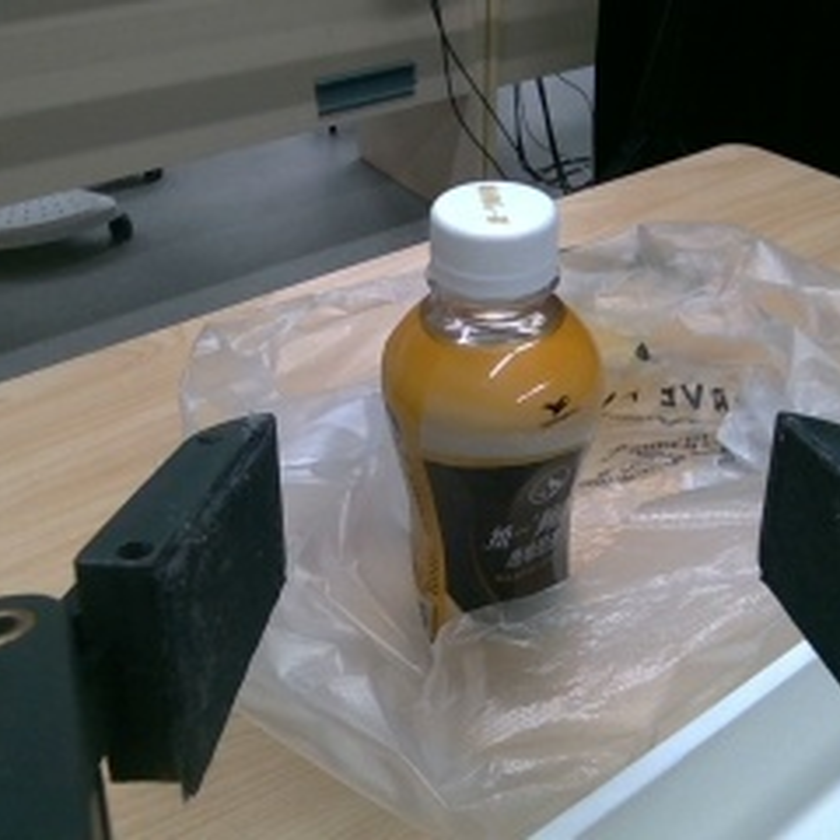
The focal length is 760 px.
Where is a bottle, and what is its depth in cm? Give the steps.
Position in the image: (491, 376)
Endpoints: (394, 419), (601, 383)
Apparent size = √((601 - 394)² + (419 - 383)²) = 210 px
Actual size ≈ 5.3 cm
Distance from the camera = focal length × actual size / apparent size = 760 × 5.3 / 210 = 19.2 cm
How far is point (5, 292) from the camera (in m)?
1.623
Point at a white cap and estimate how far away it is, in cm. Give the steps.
Position in the image: (491, 218)
Endpoints: (432, 241), (554, 241)
Apparent size = 554 - 432 = 122 px
Actual size ≈ 2.7 cm
Distance from the camera = focal length × actual size / apparent size = 760 × 2.7 / 122 = 16.8 cm
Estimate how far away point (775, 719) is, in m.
0.186
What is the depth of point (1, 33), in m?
1.097
